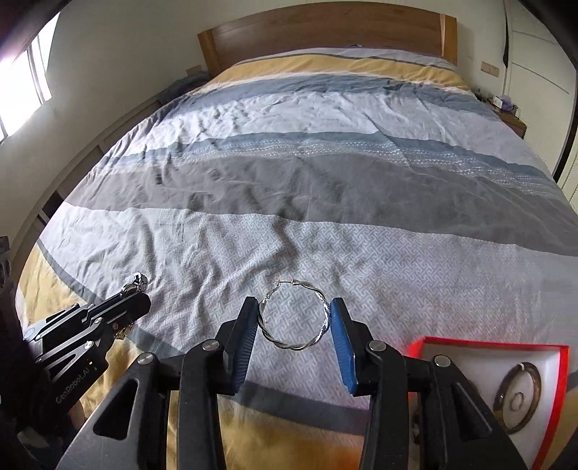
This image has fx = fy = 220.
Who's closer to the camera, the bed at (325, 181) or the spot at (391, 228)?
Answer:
The spot at (391, 228).
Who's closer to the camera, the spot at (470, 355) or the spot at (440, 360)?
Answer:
The spot at (440, 360).
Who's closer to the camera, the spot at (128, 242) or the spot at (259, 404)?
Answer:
The spot at (259, 404).
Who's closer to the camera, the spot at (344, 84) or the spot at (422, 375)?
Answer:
The spot at (422, 375).
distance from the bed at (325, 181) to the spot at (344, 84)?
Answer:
25.0 inches.
